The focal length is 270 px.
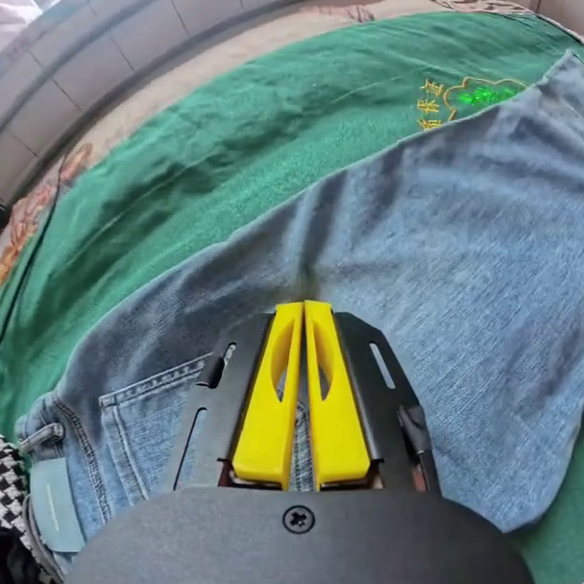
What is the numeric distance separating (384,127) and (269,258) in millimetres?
252

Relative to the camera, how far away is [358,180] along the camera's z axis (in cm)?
26.8

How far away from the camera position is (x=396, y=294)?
0.758ft

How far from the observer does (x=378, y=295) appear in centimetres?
23.6

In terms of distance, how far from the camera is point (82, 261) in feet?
1.170

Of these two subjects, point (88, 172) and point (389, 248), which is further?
point (88, 172)

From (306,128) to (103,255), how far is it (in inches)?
13.77

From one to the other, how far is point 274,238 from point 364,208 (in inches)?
3.77

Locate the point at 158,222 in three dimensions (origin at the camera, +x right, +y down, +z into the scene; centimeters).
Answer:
(-19.0, -10.0, 35.6)

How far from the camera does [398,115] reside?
0.329m

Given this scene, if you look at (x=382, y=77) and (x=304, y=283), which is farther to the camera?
(x=382, y=77)

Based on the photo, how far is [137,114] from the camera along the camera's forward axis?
1.647 ft

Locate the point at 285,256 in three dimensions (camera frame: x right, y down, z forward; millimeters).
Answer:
(-6, -34, 263)

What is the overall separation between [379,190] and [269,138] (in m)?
0.192

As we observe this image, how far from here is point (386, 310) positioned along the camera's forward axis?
22.9cm

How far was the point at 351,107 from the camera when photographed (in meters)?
0.350

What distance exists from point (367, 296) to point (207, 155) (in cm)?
30.7

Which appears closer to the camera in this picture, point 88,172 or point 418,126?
point 418,126

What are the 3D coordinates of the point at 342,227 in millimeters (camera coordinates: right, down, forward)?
(49, -65, 263)

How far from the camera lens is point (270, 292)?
10.12 inches

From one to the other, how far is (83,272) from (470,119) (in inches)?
23.28
